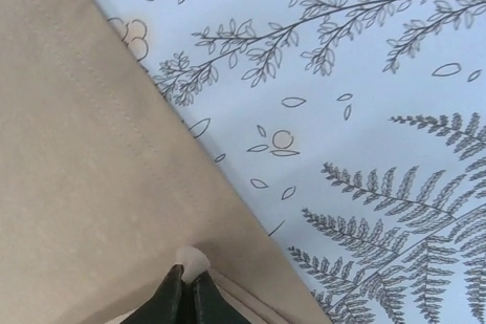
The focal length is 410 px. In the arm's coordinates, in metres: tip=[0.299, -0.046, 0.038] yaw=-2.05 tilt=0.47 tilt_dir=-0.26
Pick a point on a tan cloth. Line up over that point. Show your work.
Tan cloth: at (35, 186)
Going straight down, the gripper lands at: (196, 239)
Error right in the picture ~ -0.069 m
Error up in the picture ~ 0.022 m
Picture right, in the arm's axes = (cos(yaw), sin(yaw)) = (cos(-2.05), sin(-2.05)) = (-0.461, -0.887)
Picture up, in the arm's axes = (-sin(yaw), cos(yaw)) = (0.887, -0.461)
Move = error right * picture right + error up * picture up = -0.069 * (-0.461, -0.887) + 0.022 * (0.887, -0.461) = (0.051, 0.051) m
Goal = tip + move = (0.299, -0.046) + (0.051, 0.051) = (0.350, 0.005) m
Distance to move = sqrt(0.051**2 + 0.051**2) = 0.072 m
Lined up before the move (within 0.02 m)? 0.072 >= 0.02, so no
